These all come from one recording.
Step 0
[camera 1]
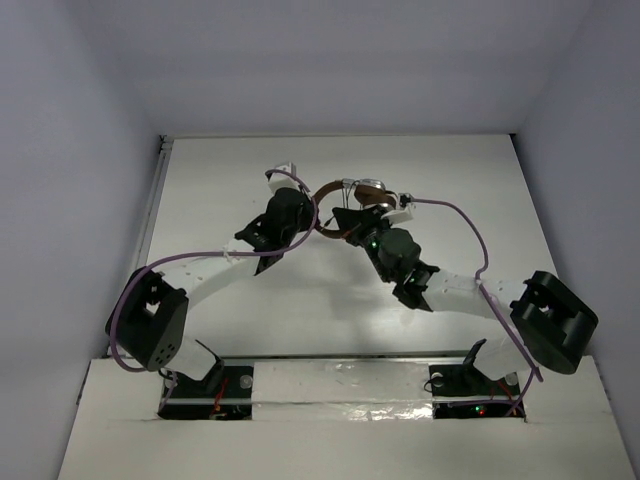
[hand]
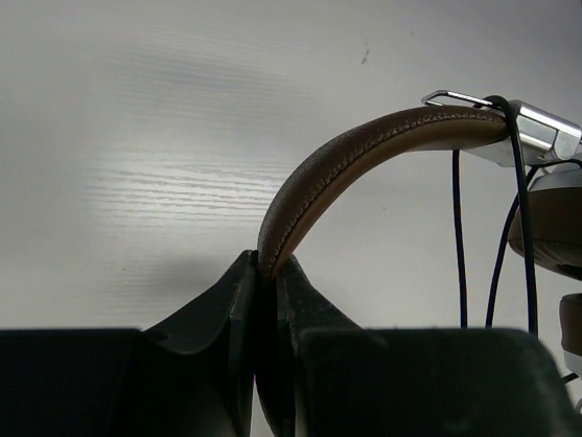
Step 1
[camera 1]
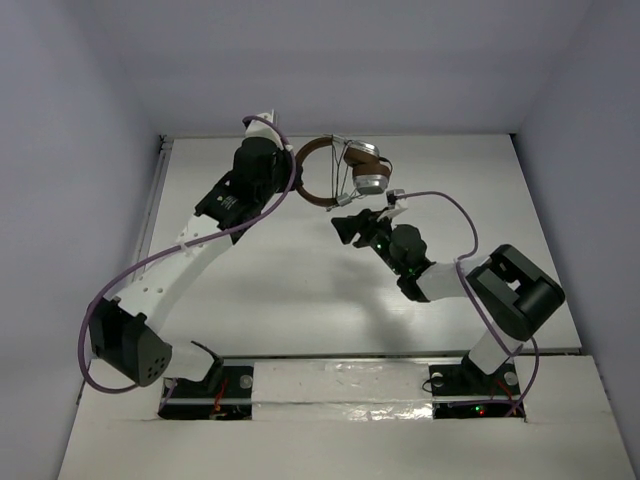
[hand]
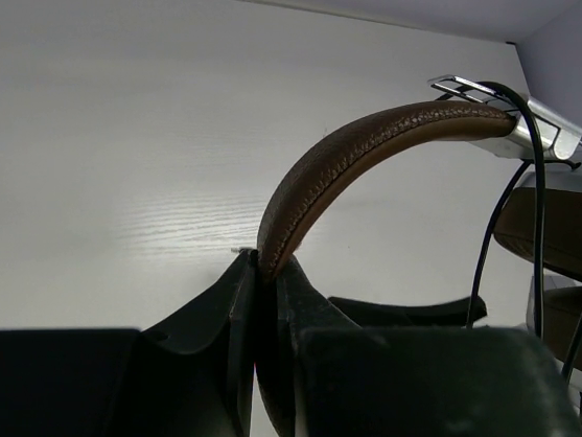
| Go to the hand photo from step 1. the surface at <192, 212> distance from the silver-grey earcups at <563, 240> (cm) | 34 |
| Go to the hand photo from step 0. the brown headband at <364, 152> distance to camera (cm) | 13 |
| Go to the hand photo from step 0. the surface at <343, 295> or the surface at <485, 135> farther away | surface at <343, 295> |
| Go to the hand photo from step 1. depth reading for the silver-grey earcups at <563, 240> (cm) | 16 |
